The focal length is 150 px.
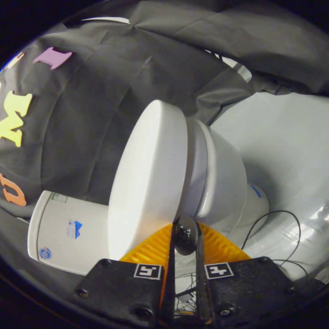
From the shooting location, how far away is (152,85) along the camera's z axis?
30.98 inches

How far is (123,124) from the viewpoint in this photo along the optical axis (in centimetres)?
90.0

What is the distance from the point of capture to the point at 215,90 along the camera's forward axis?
2.659 ft

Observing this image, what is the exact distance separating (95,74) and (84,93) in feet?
0.47

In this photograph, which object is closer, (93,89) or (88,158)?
(93,89)

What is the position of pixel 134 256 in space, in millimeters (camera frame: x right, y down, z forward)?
(-25, 74, 84)

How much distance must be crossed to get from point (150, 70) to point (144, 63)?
7.2 cm

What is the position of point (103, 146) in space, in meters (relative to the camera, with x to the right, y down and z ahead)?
(-0.414, -0.138, 0.925)

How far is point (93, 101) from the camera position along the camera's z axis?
74.3cm

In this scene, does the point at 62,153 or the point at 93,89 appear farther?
the point at 62,153

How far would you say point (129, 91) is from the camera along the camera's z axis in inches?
31.17

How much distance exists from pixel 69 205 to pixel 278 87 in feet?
3.77

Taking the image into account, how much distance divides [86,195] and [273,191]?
1.21m

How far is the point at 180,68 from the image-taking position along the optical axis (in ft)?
2.31

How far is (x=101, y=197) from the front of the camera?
1105 millimetres

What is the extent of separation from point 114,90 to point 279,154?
950mm

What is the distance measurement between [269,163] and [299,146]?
5.86 inches

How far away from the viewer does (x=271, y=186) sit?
413 mm

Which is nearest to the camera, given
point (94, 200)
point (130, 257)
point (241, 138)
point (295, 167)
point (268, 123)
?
point (130, 257)

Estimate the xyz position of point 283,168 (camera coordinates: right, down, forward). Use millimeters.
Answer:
(416, 16, 395)

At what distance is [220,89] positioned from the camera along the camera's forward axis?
2.600ft

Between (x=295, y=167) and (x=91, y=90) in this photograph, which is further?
(x=91, y=90)

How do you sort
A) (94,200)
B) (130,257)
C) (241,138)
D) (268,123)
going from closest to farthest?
(130,257), (268,123), (241,138), (94,200)
